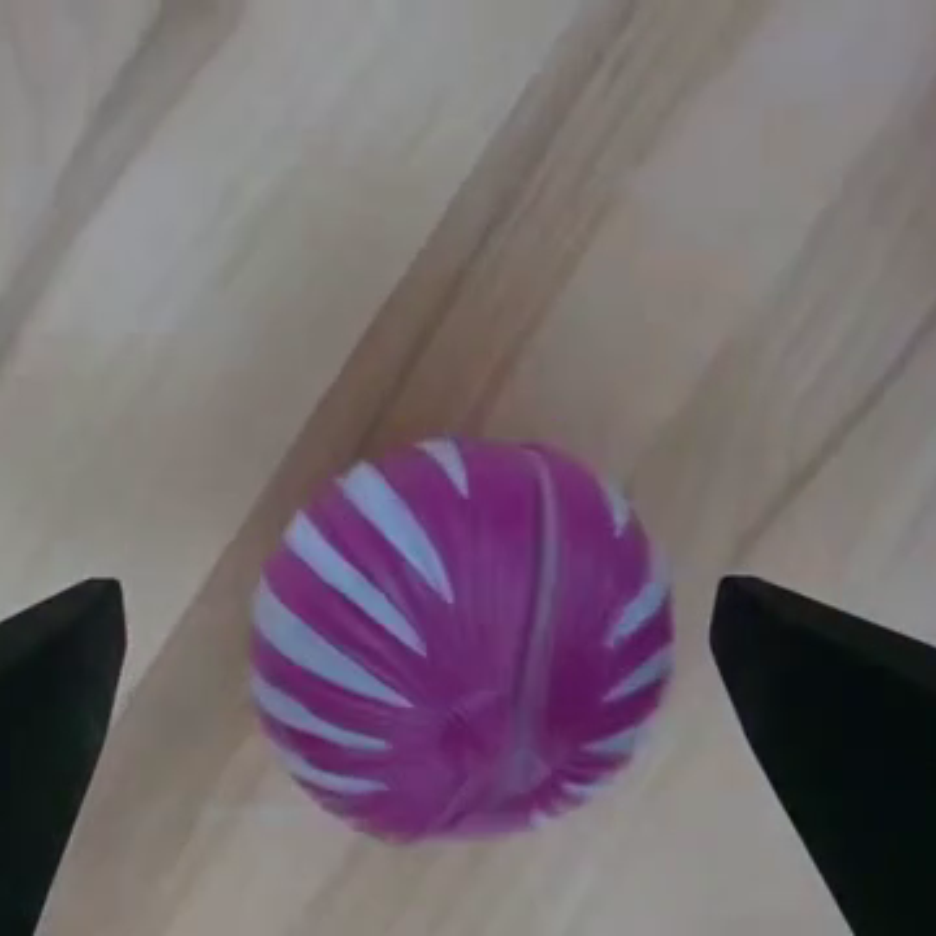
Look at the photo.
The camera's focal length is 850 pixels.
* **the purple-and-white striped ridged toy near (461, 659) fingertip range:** 1.7 cm
